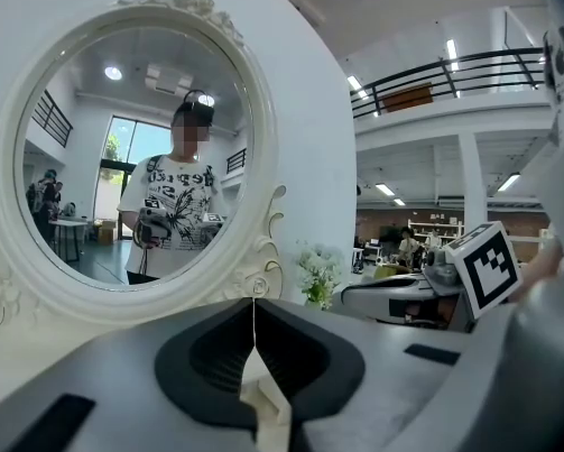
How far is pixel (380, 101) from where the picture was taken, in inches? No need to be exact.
Around 98 inches.
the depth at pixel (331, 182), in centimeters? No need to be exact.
I'd say 64 centimeters.
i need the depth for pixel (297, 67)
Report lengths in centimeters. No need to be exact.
Estimated at 47 centimeters.
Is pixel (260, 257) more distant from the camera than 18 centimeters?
Yes.
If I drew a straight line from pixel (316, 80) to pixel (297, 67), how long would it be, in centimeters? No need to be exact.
Around 14 centimeters.
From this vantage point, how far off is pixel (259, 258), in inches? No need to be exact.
Maybe 14 inches.
